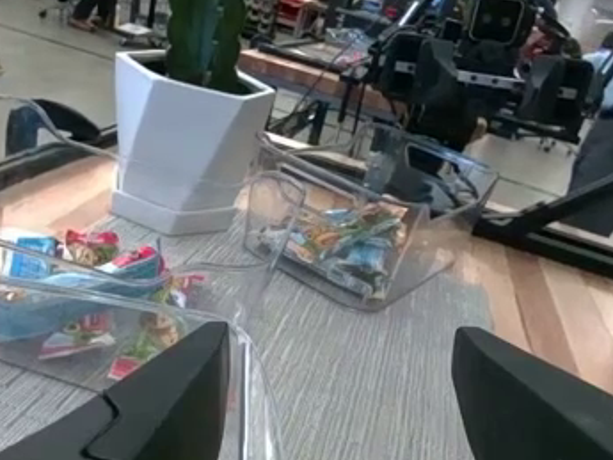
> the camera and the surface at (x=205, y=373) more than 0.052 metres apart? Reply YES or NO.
YES
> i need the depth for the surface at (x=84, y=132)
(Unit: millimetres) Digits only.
668
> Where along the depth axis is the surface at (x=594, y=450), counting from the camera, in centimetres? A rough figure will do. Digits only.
6
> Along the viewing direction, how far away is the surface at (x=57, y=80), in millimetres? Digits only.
3968
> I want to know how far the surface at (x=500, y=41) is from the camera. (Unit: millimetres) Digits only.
562
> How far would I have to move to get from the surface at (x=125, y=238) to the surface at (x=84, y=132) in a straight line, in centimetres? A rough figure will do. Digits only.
22
